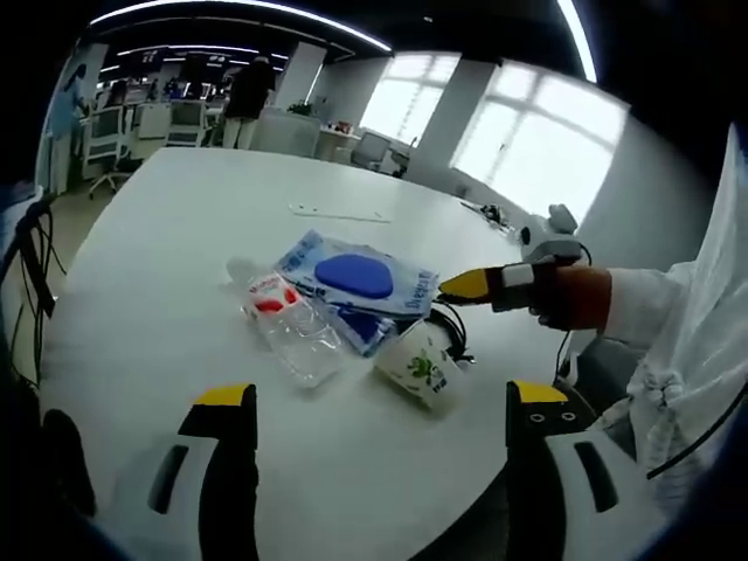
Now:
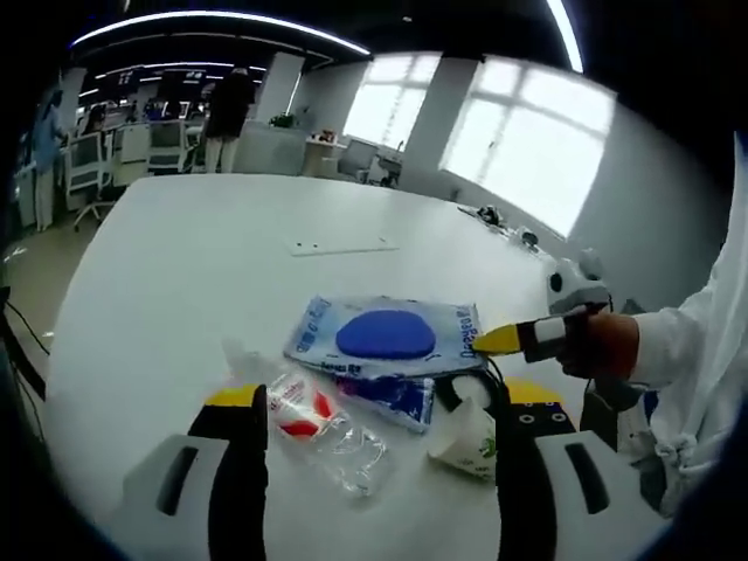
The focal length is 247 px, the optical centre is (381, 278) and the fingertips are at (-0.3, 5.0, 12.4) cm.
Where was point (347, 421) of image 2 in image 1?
[307, 308]
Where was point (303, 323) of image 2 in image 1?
[293, 250]
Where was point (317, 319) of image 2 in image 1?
[307, 249]
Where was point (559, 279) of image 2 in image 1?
[527, 233]
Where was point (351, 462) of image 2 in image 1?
[302, 351]
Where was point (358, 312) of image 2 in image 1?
[339, 252]
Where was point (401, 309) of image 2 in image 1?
[376, 258]
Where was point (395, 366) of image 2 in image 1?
[352, 298]
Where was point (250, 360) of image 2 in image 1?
[245, 267]
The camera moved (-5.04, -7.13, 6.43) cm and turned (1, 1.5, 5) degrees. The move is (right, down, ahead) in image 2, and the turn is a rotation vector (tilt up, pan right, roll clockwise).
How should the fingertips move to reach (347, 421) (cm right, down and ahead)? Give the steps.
In image 1: (307, 308)
Lens distortion: too large to triangulate
Estimated depth ≈ 17.2 cm
Right of the camera ≈ -2.7 cm
Down from the camera ≈ 11.4 cm
From the fingertips = (right, down, depth) - fingertips = (-2.7, 11.4, 17.2) - (-0.3, 5.0, 12.4) = (-2.4, 6.4, 4.8) cm
Between the fingers? no
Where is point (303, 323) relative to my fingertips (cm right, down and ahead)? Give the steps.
In image 1: (293, 250)
Lens distortion: small
Without the rotation = (293, 250) rotated by (-1, -1.5, -5) degrees = (284, 262)
Parallax in y = 262 - 323 = -61 px
Pixels from centre = 262 - 278 = -16 px
Depth = (focal length * move down - pixels from centre * move ahead) / parallax = (247 * (-7.13) - (-16) * 6.43) / (-61) = (-1761.11 - (-102.88)) / (-61) = -1658.23 / (-61) = 27.2 cm
Right of the camera ≈ -9.0 cm
Down from the camera ≈ 5.2 cm
From the fingertips = (right, down, depth) - fingertips = (-9.0, 5.2, 27.2) - (-0.3, 5.0, 12.4) = (-8.7, 0.2, 14.8) cm
Between the fingers? no
